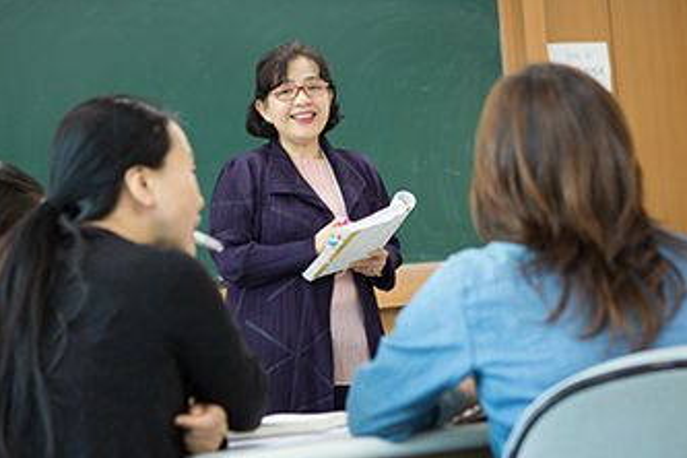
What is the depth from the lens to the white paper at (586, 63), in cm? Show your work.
Opposite edges: (549, 60), (610, 60)
Real size parallel to the image plane ≈ 25.7 cm
Size in pixels = 610 − 549 = 61 px
Focal length ≈ 1090 px
Depth = focal length × real size ÷ size in pixels = 1090 × 25.7 ÷ 61 = 459.2 cm
